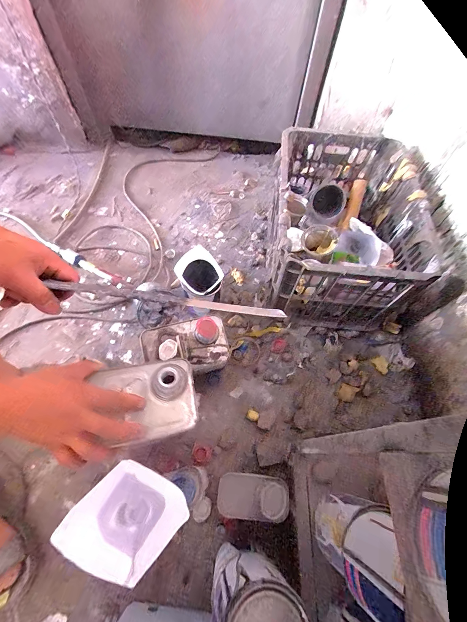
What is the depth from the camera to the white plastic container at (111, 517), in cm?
33.3
